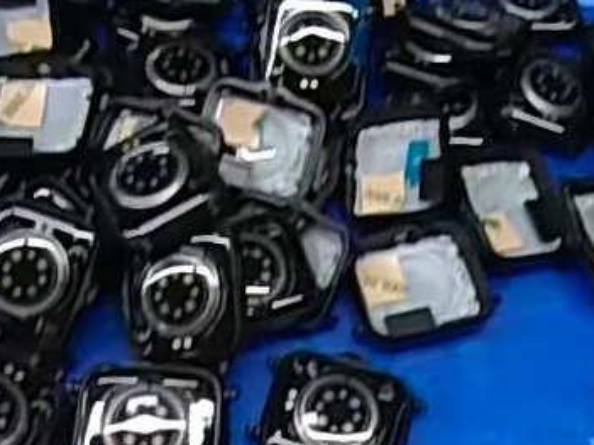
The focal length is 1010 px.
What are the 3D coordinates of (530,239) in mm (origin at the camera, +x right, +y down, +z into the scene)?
(78, 5, 341)

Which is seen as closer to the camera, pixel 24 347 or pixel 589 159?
pixel 24 347

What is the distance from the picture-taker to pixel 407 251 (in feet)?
1.107

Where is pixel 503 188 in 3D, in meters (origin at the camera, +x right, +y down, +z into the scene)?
(0.071, -0.012, 0.349)

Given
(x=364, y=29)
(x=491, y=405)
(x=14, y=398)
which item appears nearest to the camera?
(x=14, y=398)

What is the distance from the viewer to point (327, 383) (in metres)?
0.304

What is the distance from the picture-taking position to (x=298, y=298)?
0.314m

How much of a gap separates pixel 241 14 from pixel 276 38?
0.034 metres

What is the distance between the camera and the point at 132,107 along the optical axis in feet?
1.066

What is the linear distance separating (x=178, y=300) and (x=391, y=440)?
75 millimetres

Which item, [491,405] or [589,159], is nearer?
[491,405]

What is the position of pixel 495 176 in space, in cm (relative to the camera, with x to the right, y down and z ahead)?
(6.8, -1.6, 35.0)

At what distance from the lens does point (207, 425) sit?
0.287 m

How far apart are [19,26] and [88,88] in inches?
1.83

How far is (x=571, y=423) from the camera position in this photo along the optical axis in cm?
31.7

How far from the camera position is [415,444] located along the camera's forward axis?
1.020ft

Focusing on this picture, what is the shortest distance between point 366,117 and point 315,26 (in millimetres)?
37

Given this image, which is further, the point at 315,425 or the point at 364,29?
the point at 364,29

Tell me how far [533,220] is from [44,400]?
0.169m

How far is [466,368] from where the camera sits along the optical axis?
0.323 metres

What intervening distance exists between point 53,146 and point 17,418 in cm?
8.7

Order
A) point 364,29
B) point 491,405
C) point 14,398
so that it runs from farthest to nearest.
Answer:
point 364,29
point 491,405
point 14,398

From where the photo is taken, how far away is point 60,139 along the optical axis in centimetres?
31.9
